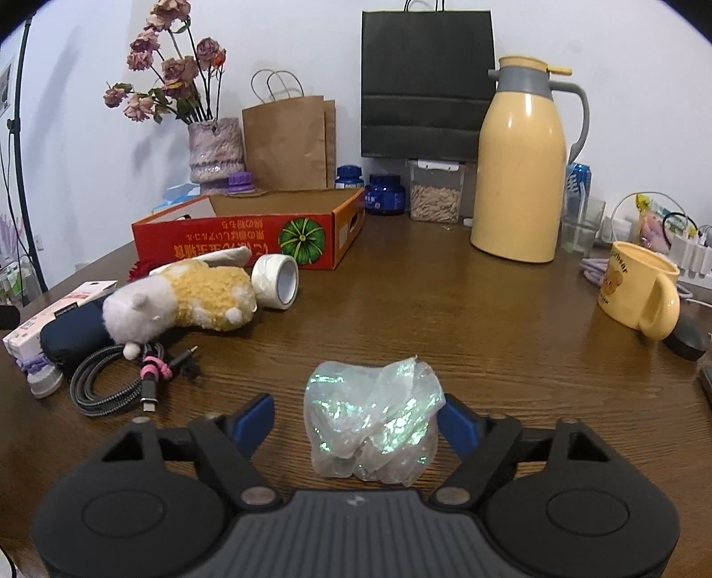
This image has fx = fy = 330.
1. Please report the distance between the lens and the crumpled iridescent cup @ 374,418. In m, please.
0.129 m
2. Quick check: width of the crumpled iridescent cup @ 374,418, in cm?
5.7 cm
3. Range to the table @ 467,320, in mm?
289 mm
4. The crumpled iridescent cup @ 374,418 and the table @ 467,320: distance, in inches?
7.5 in
